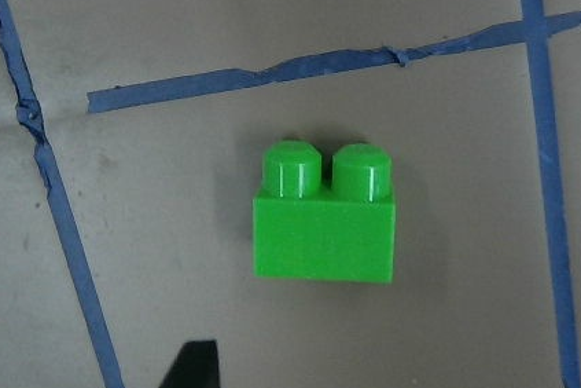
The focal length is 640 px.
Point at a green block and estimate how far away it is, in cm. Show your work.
Position in the image: (319, 231)
Edges: (254, 207), (394, 214)
Span in pixels = sqrt((394 - 254)**2 + (214 - 207)**2) = 140 px
Real span ~ 6.1 cm
Depth = focal length * real span / span in pixels = 640 * 6.1 / 140 = 27.9 cm
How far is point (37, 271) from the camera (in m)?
0.33
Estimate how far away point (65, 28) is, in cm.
29.1
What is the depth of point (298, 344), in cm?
33.4
